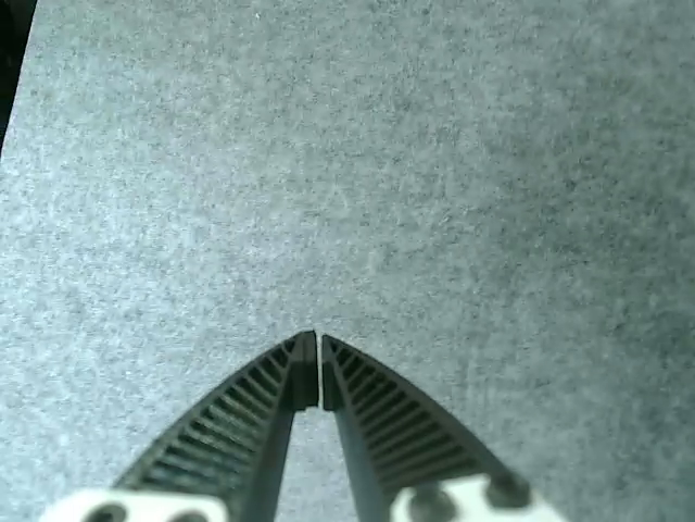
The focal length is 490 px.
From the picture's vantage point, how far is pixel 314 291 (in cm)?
31.8

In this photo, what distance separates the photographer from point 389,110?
1.053ft

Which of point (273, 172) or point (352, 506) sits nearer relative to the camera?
point (352, 506)

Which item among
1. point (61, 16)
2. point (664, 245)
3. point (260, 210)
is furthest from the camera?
point (61, 16)

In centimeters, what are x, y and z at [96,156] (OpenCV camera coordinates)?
(-18.7, -7.9, 36.9)

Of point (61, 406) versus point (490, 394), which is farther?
point (61, 406)

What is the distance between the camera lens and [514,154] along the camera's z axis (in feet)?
0.981

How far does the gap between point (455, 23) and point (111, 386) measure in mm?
338

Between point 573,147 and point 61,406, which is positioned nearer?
point 573,147

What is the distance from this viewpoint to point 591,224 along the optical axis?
285 millimetres

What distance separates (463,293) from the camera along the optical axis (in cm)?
29.6

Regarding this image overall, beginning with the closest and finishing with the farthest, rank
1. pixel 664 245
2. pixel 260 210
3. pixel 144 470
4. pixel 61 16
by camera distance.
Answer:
pixel 144 470, pixel 664 245, pixel 260 210, pixel 61 16

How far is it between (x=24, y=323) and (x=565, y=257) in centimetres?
37.9

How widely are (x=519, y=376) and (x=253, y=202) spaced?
0.663 feet

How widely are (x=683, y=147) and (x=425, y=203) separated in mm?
148

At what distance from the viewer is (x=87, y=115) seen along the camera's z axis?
14.76 inches

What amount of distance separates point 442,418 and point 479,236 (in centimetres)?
21.6

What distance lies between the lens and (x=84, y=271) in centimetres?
36.1

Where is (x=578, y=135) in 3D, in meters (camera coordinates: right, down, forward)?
(0.138, -0.075, 0.293)

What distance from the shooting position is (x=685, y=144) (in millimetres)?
279

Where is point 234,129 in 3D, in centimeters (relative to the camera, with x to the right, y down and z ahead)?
(-7.8, -9.2, 34.5)

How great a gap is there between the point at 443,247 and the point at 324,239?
3.03 inches

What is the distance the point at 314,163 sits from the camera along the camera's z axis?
329mm
